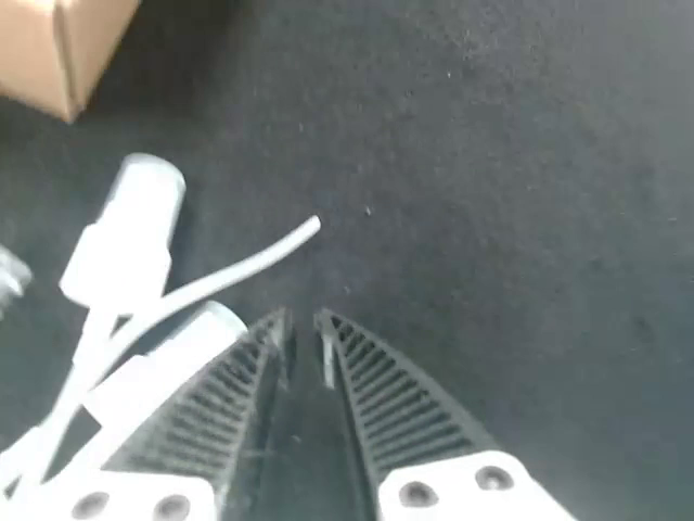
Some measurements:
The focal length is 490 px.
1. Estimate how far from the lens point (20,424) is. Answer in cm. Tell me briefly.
12.8 cm, roughly.
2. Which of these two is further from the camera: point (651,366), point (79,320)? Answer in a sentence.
The farther one is point (651,366).
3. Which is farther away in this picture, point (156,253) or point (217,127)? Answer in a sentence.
That's point (217,127).
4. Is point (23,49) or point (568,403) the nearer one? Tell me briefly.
Closer: point (23,49)
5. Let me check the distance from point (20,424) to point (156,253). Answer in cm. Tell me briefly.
Roughly 5.6 cm in a straight line.
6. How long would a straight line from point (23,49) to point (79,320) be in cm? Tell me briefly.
Just about 7.2 cm.
